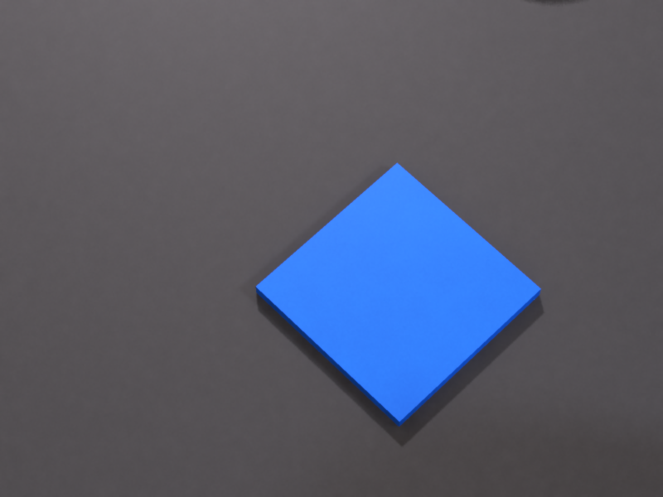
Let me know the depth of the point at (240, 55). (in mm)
512 millimetres
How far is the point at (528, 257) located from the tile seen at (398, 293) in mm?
38 millimetres
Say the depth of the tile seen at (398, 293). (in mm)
475 millimetres
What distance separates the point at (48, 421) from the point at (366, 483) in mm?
85 millimetres
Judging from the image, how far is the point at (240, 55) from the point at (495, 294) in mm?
105 millimetres
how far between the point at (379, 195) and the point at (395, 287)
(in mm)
28 millimetres
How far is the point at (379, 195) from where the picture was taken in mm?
488 millimetres
